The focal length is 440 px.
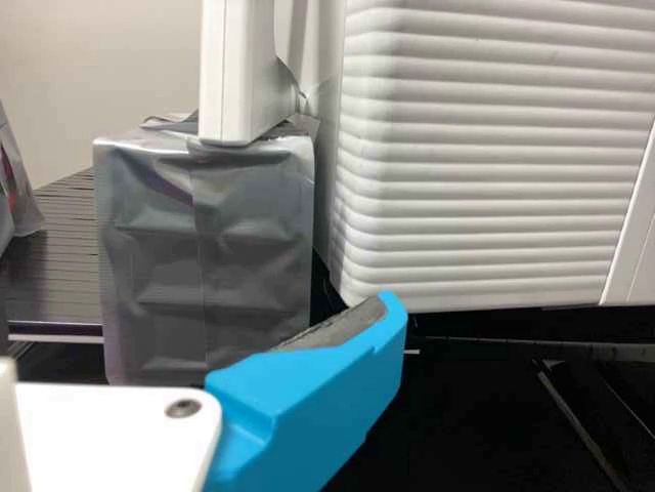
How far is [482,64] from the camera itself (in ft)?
0.556

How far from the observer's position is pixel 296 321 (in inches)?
8.94

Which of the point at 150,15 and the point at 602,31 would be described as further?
the point at 150,15

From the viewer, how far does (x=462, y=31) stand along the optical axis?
0.165m

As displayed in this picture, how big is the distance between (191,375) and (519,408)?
0.854 feet

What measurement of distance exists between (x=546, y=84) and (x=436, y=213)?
0.064m

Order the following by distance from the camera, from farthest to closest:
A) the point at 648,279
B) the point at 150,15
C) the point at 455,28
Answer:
the point at 150,15, the point at 648,279, the point at 455,28

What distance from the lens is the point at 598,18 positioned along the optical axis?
0.165 m

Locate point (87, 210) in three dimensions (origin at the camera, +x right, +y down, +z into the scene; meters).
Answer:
(-0.246, -0.037, 0.463)

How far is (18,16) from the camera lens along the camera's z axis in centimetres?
84.3

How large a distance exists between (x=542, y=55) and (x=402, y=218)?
8.0 centimetres

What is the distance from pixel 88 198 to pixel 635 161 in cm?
50.2

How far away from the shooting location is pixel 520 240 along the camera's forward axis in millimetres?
202

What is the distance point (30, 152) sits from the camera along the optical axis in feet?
3.082

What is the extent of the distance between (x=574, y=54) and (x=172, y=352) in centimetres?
22.6

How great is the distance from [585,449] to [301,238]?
0.276m

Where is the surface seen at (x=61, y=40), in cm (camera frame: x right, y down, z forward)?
(-50.1, -39.1, 85.5)

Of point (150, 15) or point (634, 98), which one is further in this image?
point (150, 15)

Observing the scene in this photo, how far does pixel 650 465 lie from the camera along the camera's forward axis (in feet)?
1.025

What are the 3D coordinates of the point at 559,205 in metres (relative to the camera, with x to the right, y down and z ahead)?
(0.101, -0.018, 0.196)

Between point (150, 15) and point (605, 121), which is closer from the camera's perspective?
point (605, 121)

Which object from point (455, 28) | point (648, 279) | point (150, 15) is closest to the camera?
point (455, 28)

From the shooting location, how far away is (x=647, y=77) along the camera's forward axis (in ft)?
0.576
